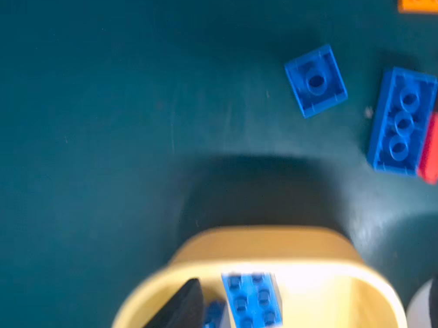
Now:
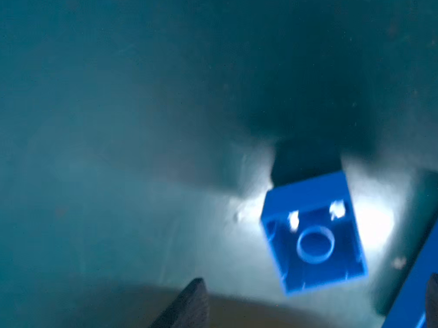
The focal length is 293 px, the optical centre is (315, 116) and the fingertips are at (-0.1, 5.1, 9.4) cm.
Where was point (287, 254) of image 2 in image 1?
[302, 91]
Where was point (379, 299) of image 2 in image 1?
[362, 141]
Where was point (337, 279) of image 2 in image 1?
[331, 100]
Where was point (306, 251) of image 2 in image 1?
[312, 88]
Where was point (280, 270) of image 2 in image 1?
[299, 100]
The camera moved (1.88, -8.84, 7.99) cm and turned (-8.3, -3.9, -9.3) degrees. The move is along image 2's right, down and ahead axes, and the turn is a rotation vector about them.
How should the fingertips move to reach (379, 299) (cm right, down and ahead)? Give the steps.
In image 1: (362, 141)
Lens distortion: small
Corrected for the turn = (362, 141) rotated by (8.3, 3.9, 9.3) degrees = (381, 108)
Disparity in y = 108 - 299 = -191 px
Pixels from centre = 108 - 116 = -8 px
Depth = (focal length · move down - pixels from centre · move ahead) / disparity = (293 · (-8.84) - (-8) · 7.99) / (-191) = (-2590.12 - (-63.92)) / (-191) = -2526.2 / (-191) = 13.2 cm
Right of the camera ≈ 2.9 cm
Down from the camera ≈ 7.6 cm
Offset = (right, down, depth) - fingertips = (2.9, 7.6, 13.2) - (-0.1, 5.1, 9.4) = (3.0, 2.5, 3.8) cm
Between the fingers? no
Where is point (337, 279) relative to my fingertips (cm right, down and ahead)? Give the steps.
In image 1: (331, 100)
Lens distortion: small
Corrected for the turn = (331, 100) rotated by (8.3, 3.9, 9.3) degrees = (357, 61)
Disparity in y = 61 - 279 = -218 px
Pixels from centre = 61 - 116 = -55 px
Depth = (focal length · move down - pixels from centre · move ahead) / disparity = (293 · (-8.84) - (-55) · 7.99) / (-218) = (-2590.12 - (-439.45)) / (-218) = -2150.67 / (-218) = 9.9 cm
Right of the camera ≈ 0.8 cm
Down from the camera ≈ 5.1 cm
Offset = (right, down, depth) - fingertips = (0.8, 5.1, 9.9) - (-0.1, 5.1, 9.4) = (0.9, 0.0, 0.5) cm
Between the fingers? yes
